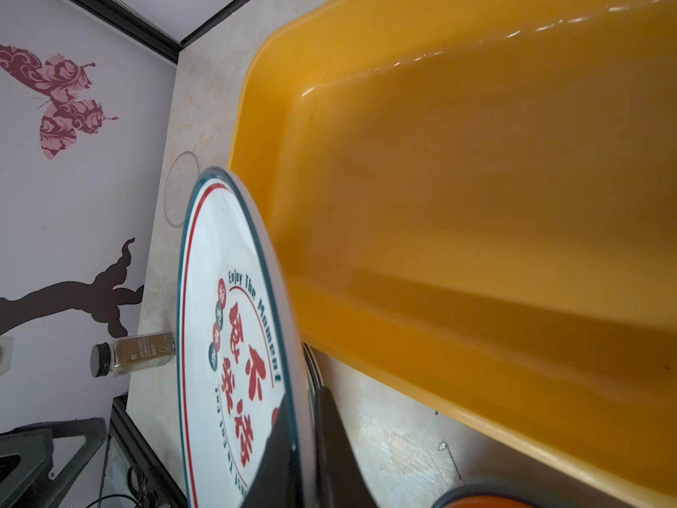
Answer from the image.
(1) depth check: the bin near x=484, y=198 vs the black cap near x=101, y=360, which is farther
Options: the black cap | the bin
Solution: the black cap
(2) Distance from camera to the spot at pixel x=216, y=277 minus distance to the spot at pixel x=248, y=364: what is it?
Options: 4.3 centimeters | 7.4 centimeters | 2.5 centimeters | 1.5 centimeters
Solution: 2.5 centimeters
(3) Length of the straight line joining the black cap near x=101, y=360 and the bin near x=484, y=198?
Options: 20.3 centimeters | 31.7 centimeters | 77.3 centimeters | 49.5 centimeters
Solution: 49.5 centimeters
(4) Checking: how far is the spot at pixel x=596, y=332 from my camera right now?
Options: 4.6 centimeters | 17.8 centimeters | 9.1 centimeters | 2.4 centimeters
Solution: 17.8 centimeters
